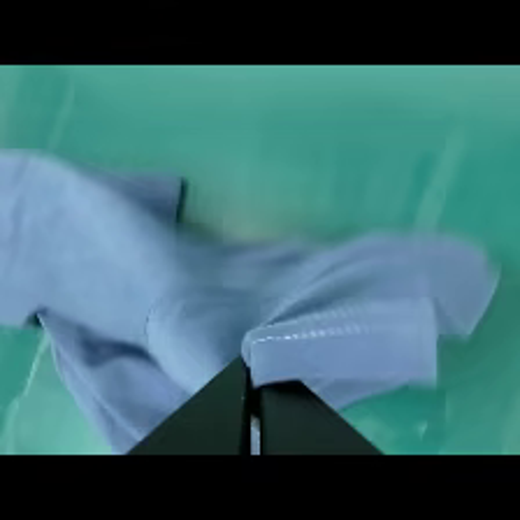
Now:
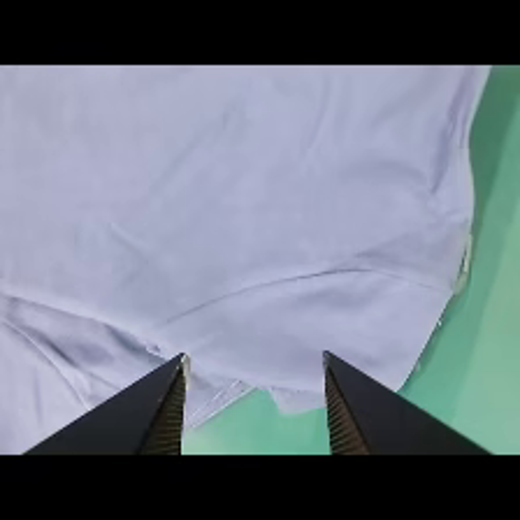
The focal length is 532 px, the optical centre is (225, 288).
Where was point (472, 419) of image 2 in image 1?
out of view
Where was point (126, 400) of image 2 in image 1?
on the gripper
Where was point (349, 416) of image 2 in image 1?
on the gripper
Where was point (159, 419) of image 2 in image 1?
on the gripper
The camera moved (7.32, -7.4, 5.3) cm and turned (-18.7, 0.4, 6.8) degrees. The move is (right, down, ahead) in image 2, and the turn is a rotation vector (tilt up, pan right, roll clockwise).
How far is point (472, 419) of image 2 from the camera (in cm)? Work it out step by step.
Match in image 1: out of view, so can't triangulate
Depth ≈ 32.9 cm
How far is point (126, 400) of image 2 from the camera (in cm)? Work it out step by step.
Match in image 1: it moves with the camera, so can't triangulate
Depth ≈ 13.0 cm
